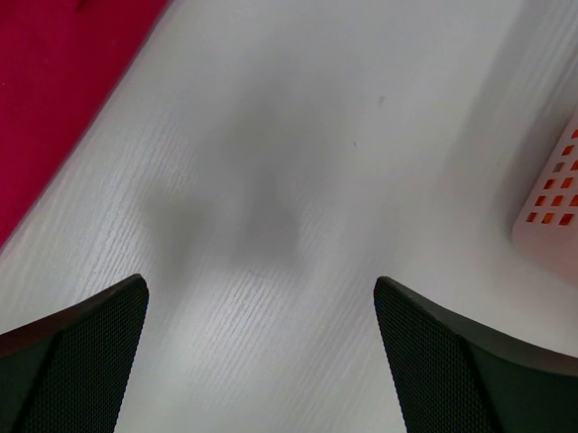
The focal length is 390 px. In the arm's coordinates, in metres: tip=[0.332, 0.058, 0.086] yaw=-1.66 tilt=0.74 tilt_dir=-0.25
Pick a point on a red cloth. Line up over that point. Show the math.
Red cloth: at (33, 66)
Going straight down, the gripper lands at: (241, 251)
Gap right in the image ≈ -0.099 m
Gap up in the image ≈ 0.092 m
Image right, in the arm's axes = (cos(yaw), sin(yaw)) = (cos(-1.66), sin(-1.66)) = (-0.089, -0.996)
Image up, in the arm's axes = (-sin(yaw), cos(yaw)) = (0.996, -0.089)
Move = gap right × image right + gap up × image up = -0.099 × (-0.089, -0.996) + 0.092 × (0.996, -0.089) = (0.100, 0.090) m
Goal = tip + move = (0.332, 0.058) + (0.100, 0.090) = (0.432, 0.148) m
Distance to move = √(0.100² + 0.090²) = 0.135 m
Already lined up (within 0.02 m)? 0.135 ≥ 0.02, so no
